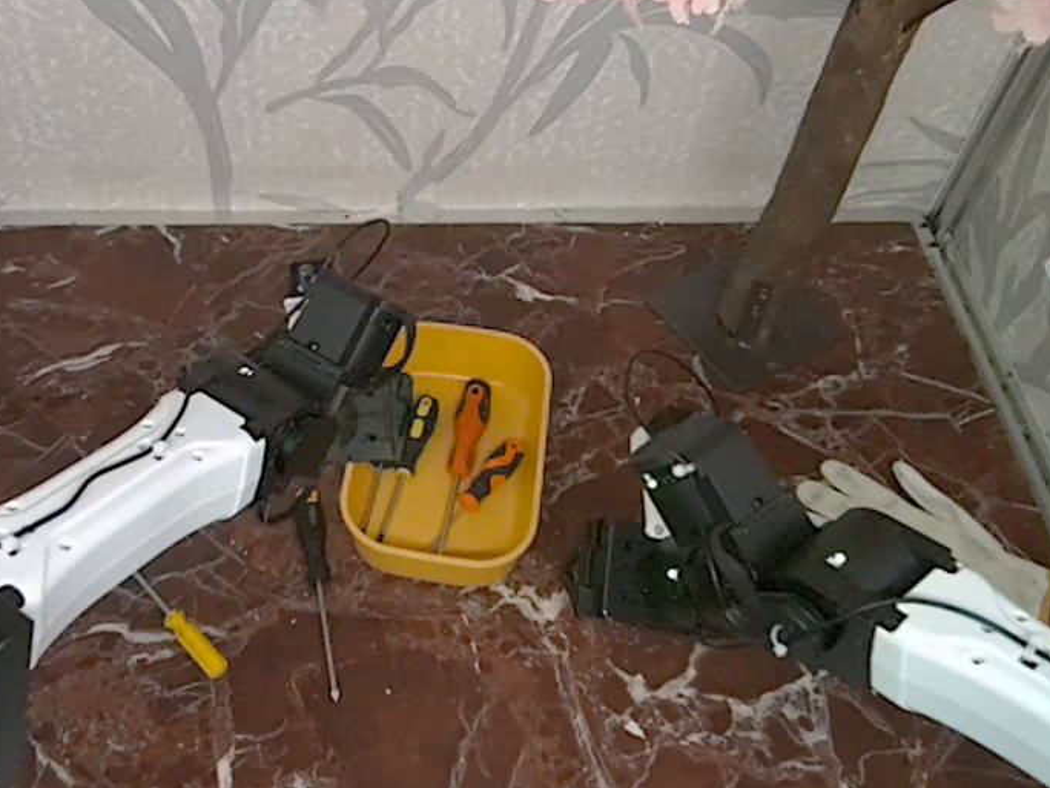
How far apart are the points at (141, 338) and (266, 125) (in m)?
0.257
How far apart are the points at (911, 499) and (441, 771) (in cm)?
48.6
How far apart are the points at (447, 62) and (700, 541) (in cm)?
62.5
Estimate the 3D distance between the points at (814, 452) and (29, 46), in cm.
84.0
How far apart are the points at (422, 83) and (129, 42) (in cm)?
29.3
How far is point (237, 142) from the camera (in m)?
1.194
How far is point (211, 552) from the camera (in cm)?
98.0
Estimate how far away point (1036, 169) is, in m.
1.128
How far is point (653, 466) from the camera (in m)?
0.644
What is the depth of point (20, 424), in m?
1.065
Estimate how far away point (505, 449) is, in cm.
102.0
